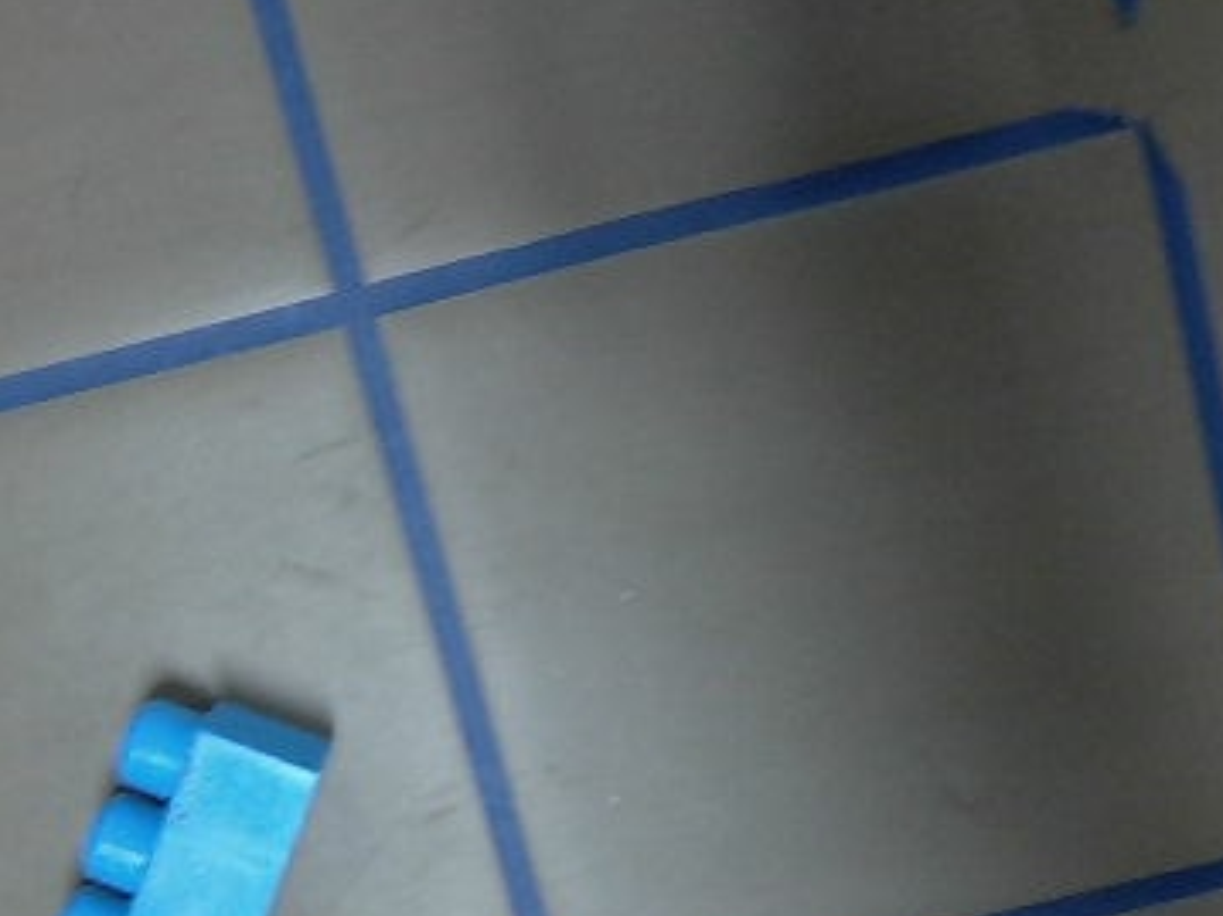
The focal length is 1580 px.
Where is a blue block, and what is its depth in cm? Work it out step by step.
Location: (185, 853)
Edge pixels: (94, 831), (273, 899)
Size in pixels = √((273 − 94)² + (899 − 831)²) = 191 px
Actual size ≈ 5.6 cm
Depth = focal length × actual size ÷ size in pixels = 1580 × 5.6 ÷ 191 = 46.3 cm
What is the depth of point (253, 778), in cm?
45.4
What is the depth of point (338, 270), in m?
0.464
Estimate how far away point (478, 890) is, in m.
0.494
